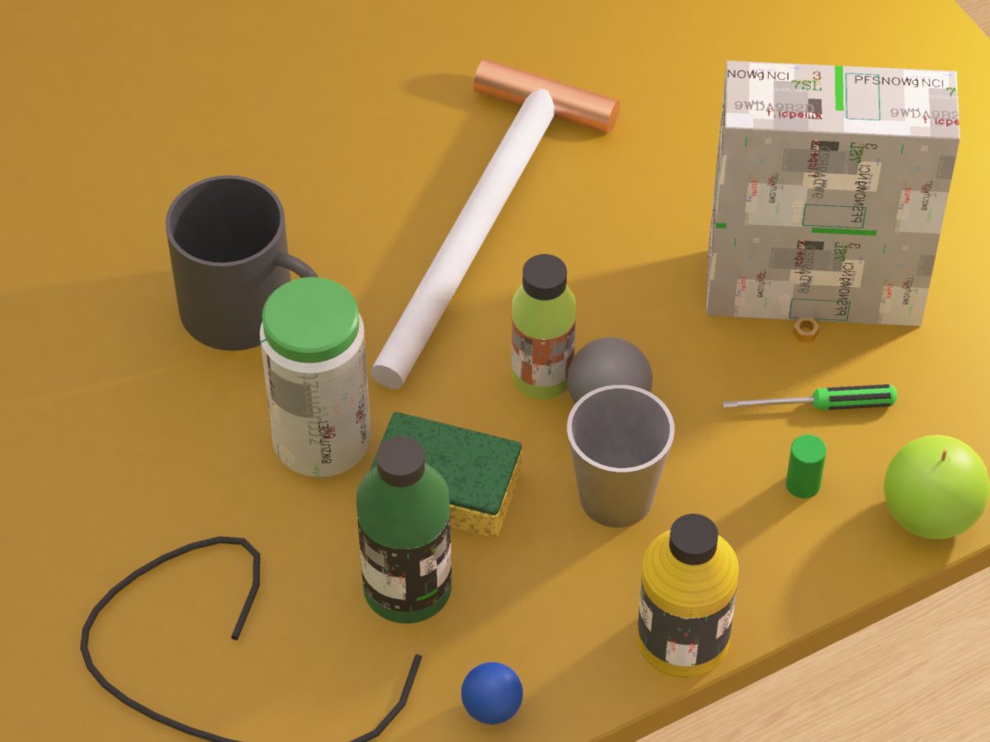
> Compute the depth of the surface at <881, 552> in camera coordinates. Tell me briefly.
In this image, the depth of the surface at <881, 552> is roughly 5.8 feet.
> From this vantage point, how far off is the mug at <224, 236>? Tell me briefly.
The mug at <224, 236> lies at roughly 6.2 feet from the camera.
> What's the camera depth reading for the bottle at <543, 328>? Tell me briefly.
The depth of the bottle at <543, 328> is 5.9 feet.
> What's the depth to the hammer at <487, 199>? Tell me briefly.
From where the picture was taken, the hammer at <487, 199> is about 6.3 feet away.
> What's the depth of the cup at <619, 442> in this frame? Tell me briefly.
In camera coordinates, the cup at <619, 442> has a depth of 5.9 feet.
